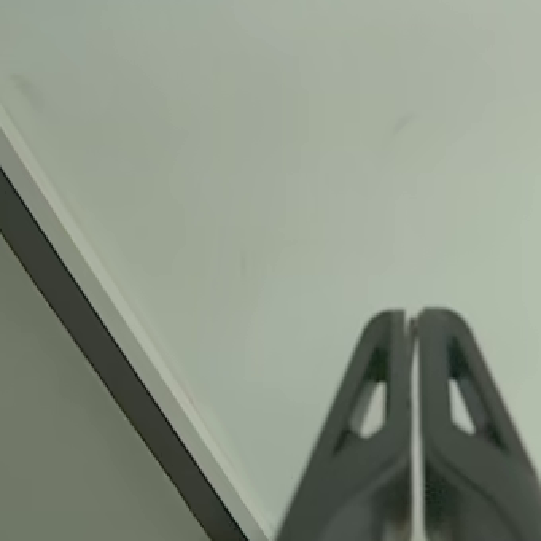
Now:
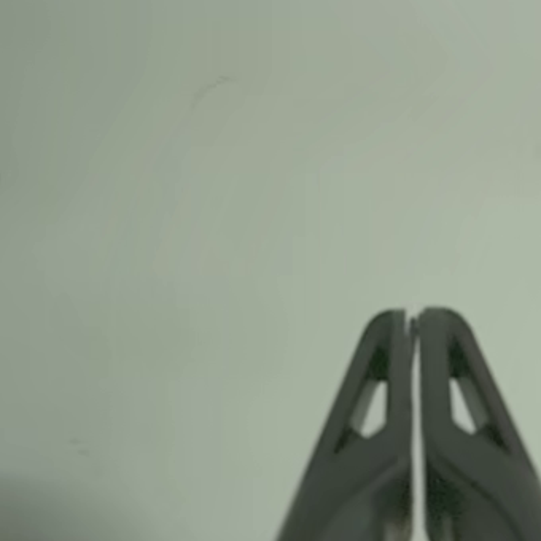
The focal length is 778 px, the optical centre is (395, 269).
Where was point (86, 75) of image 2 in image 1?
[288, 150]
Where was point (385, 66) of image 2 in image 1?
out of view
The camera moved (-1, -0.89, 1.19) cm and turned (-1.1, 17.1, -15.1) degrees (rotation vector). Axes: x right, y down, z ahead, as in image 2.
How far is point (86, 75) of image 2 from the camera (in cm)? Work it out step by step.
Same point in image 1: (288, 150)
Lens distortion: small
With the camera's turn undone = (288, 150) rotated by (1.1, -17.1, 15.1) degrees = (77, 66)
Shift in x = 77 − 86 = -9 px, too small to triangulate
Depth ≈ 56.1 cm
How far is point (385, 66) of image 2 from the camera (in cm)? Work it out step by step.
Same point in image 1: out of view, so can't triangulate
Depth ≈ 55.8 cm
